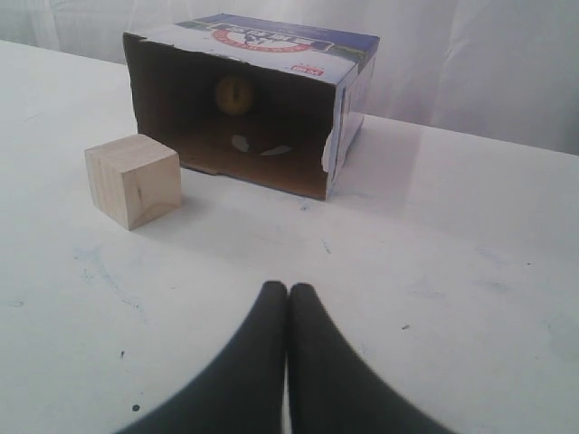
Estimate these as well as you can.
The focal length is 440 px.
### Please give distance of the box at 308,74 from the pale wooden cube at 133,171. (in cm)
18.8 cm

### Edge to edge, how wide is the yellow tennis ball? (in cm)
5.4 cm

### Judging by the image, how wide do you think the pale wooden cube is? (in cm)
9.1 cm

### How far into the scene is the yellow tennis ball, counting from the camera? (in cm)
62.6 cm

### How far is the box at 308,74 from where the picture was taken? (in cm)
43.3 cm

